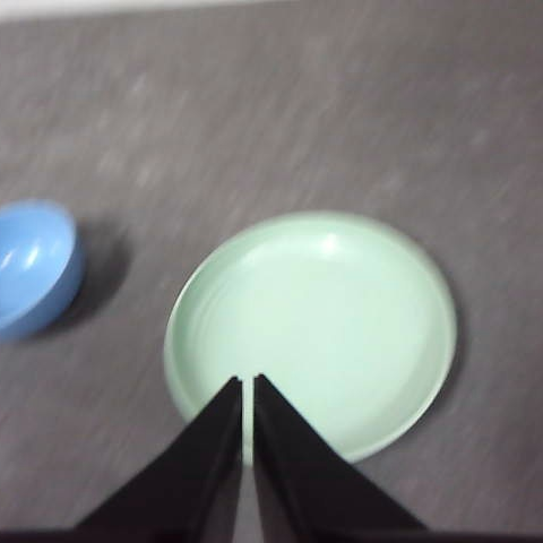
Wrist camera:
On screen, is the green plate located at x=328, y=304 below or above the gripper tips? Above
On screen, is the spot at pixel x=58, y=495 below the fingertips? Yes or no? Yes
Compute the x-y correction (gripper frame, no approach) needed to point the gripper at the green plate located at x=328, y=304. Right 63 mm / down 94 mm
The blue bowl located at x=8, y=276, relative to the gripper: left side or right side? Left
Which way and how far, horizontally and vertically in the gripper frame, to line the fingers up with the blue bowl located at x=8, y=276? Left 222 mm / down 107 mm
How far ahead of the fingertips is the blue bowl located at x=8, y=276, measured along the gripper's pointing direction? About 340 mm
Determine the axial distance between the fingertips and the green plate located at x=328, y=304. About 249 mm
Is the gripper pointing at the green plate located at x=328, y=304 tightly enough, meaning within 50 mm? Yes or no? No
